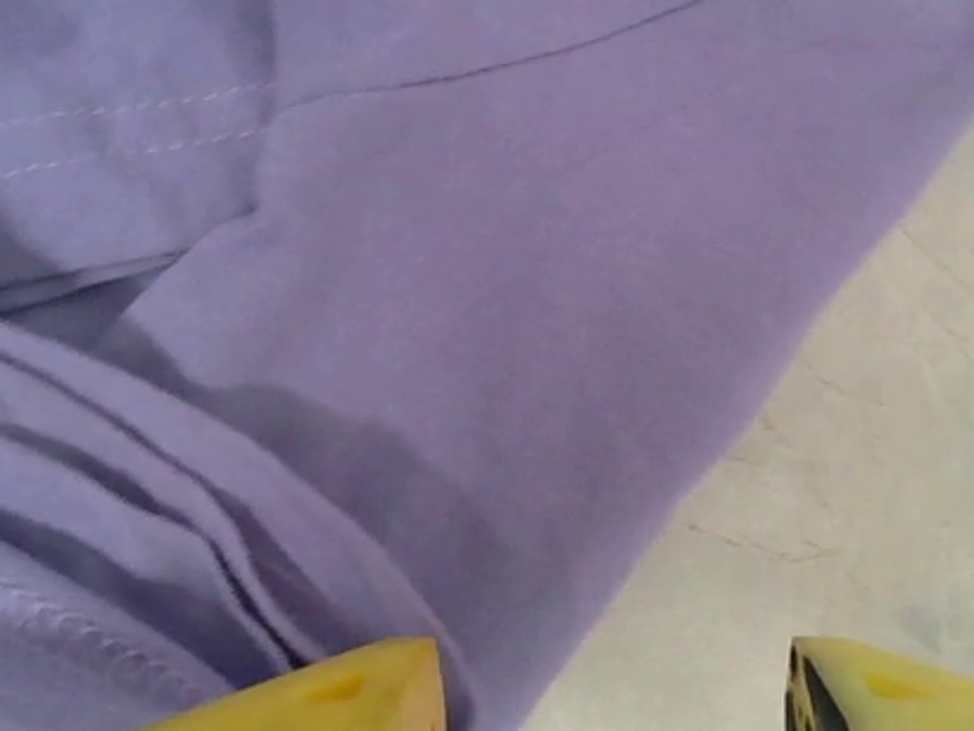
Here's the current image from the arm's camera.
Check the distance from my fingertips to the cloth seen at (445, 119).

9.0 centimetres

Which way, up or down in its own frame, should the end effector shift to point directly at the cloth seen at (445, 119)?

up

